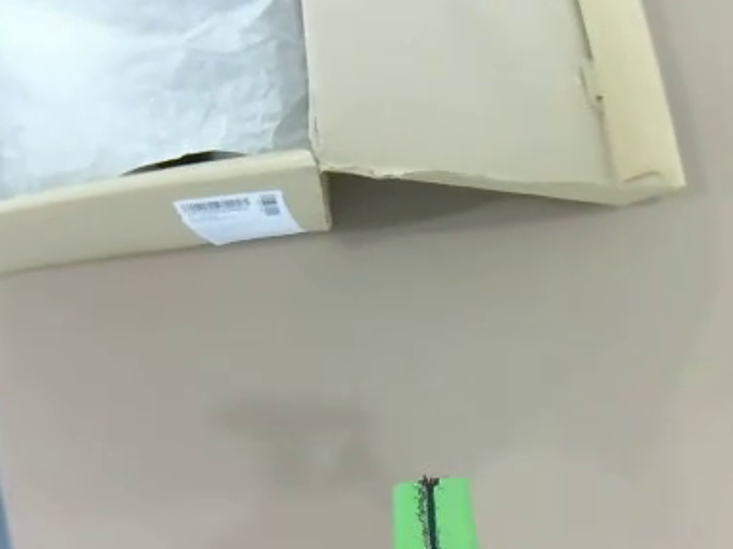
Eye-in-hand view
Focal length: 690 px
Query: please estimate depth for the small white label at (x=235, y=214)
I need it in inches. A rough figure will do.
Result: Roughly 13 in.
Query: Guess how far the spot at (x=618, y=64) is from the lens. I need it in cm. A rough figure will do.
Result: I'd say 40 cm.
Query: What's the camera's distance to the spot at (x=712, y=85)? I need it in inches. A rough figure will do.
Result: The depth is 17 in.
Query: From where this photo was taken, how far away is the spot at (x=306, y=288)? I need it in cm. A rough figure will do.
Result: It's 39 cm away.
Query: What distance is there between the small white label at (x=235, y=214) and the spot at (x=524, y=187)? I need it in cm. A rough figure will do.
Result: Estimated: 14 cm.
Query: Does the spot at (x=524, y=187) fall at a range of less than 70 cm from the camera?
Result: yes
